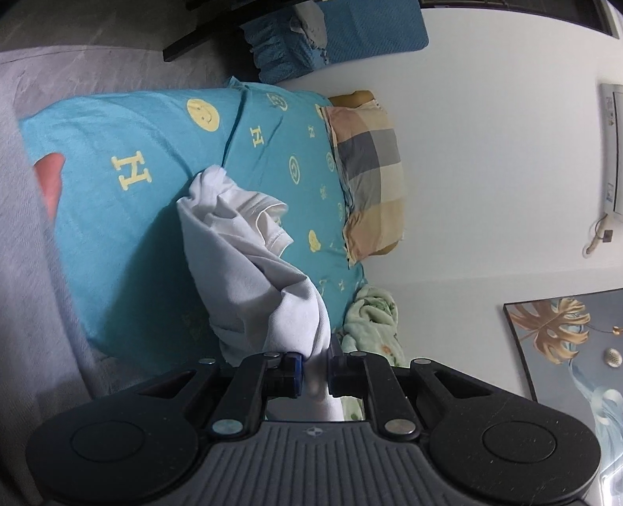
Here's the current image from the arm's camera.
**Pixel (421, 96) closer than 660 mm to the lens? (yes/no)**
No

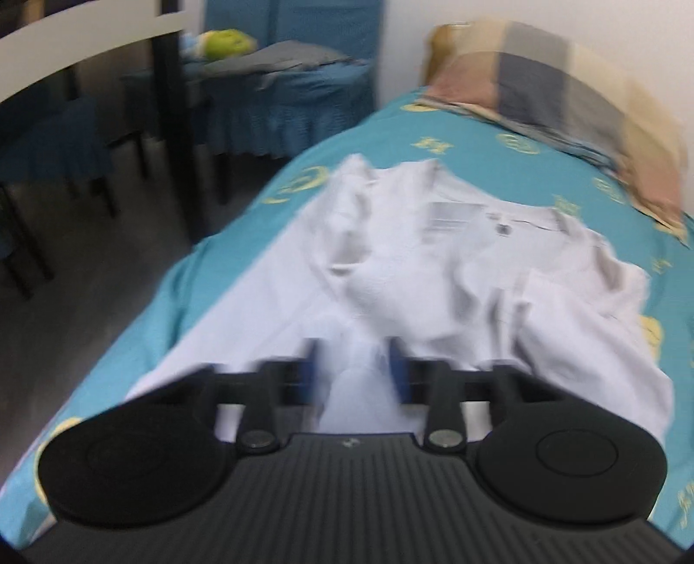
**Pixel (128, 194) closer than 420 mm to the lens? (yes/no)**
No

